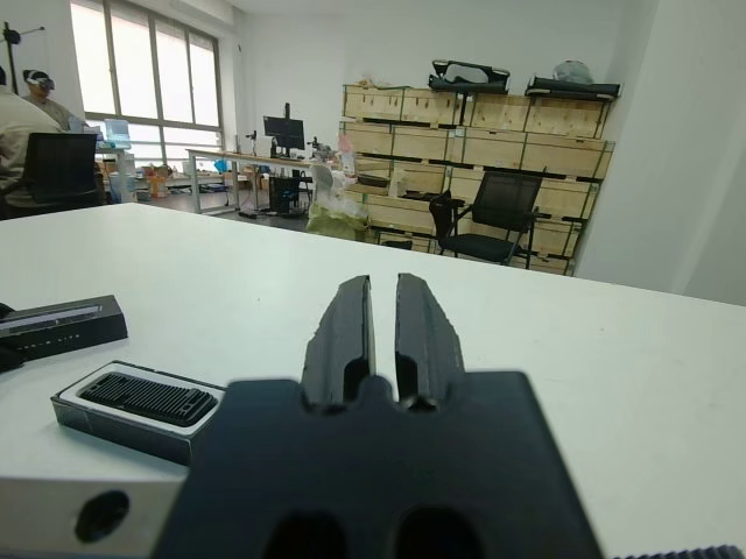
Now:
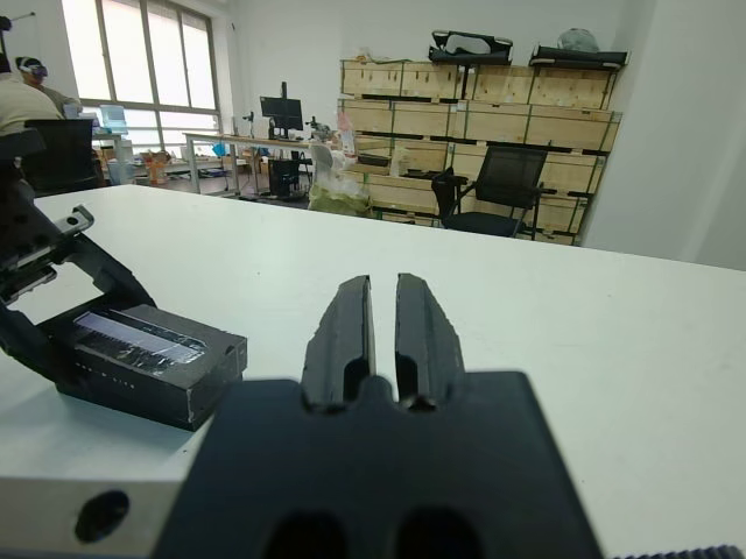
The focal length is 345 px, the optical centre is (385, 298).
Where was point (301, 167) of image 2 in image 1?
[301, 184]
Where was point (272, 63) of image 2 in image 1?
[276, 84]
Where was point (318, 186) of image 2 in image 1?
[318, 205]
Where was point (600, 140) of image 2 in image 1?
[594, 168]
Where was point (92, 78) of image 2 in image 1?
[98, 92]
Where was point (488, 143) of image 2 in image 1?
[485, 168]
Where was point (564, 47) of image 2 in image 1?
[559, 78]
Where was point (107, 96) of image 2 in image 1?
[112, 110]
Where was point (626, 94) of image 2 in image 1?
[619, 125]
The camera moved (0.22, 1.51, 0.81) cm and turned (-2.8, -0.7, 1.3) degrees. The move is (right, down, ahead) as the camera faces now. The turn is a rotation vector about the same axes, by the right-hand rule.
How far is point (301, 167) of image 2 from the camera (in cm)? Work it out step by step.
Match in image 1: (301, 184)
Lens distortion: small
Corrected for the turn = (301, 184) rotated by (2.8, 0.7, -1.3) degrees = (301, 167)
Disparity in x = 301 - 301 = 0 px, too small to triangulate
Depth ≈ 477.9 cm
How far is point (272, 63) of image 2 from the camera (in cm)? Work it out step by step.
Match in image 1: (276, 84)
Lens distortion: small
Corrected for the turn = (276, 84) rotated by (2.8, 0.7, -1.3) degrees = (272, 63)
Disparity in x = 272 - 272 = 0 px, too small to triangulate
Depth ≈ 433.8 cm
